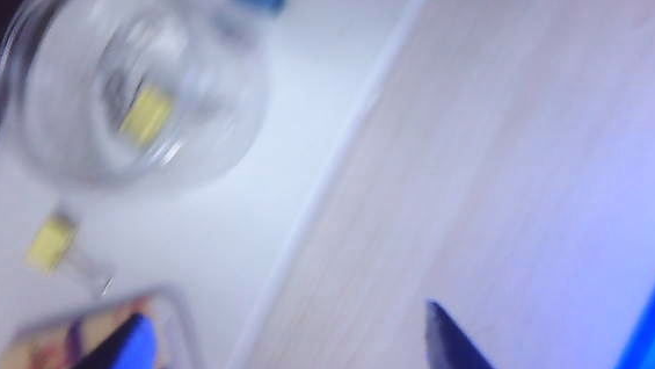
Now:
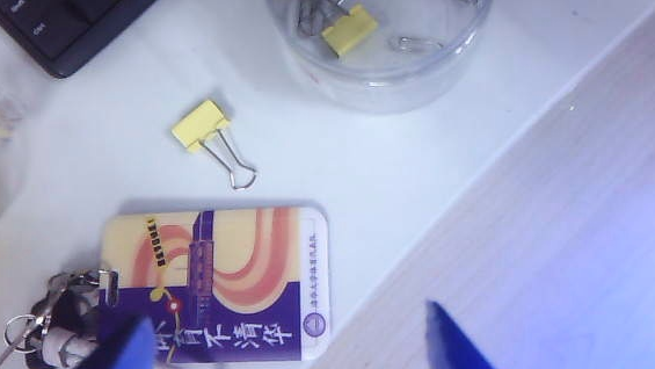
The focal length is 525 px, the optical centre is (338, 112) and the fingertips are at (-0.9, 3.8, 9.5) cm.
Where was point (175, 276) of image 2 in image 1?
out of view
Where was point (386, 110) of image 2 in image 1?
[206, 176]
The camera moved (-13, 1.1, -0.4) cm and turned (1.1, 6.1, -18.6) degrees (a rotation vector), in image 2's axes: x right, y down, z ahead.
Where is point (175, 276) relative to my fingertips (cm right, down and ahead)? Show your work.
Same point in image 1: out of view, so can't triangulate
Depth by eye ≈ 25.4 cm
Right of the camera = (x - centre x) · depth / focal length = (175 - 338) · 25.4 / 525 = -7.9 cm
Down from the camera = (y - centre y) · depth / focal length = (276 - 112) · 25.4 / 525 = 7.9 cm
From the fingertips = (right, down, depth) - fingertips = (-7.9, 7.9, 25.4) - (-0.9, 3.8, 9.5) = (-7.0, 4.1, 15.9) cm
Between the fingers? no
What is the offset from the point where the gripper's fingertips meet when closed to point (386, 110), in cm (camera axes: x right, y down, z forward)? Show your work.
Same point in image 1: (206, 176)
Lens distortion: small
Corrected for the turn = (206, 176) rotated by (-1.1, -6.1, 18.6) degrees = (129, 132)
Shift in x = 129 - 386 = -257 px
Pixels from centre = 129 - 338 = -209 px
Depth = (focal length · move right - pixels from centre · move ahead) / shift = (525 · (-13) - (-209) · (-0.4)) / (-257) = (-6825 - 83.6) / (-257) = -6908.6 / (-257) = 26.9 cm
Right of the camera = (x - centre x) · depth / focal length = (386 - 338) · 26.9 / 525 = 2.5 cm
Down from the camera = (y - centre y) · depth / focal length = (110 - 112) · 26.9 / 525 = -0.1 cm
From the fingertips = (right, down, depth) - fingertips = (2.5, -0.1, 26.9) - (-0.9, 3.8, 9.5) = (3.4, -3.9, 17.4) cm
Between the fingers? no
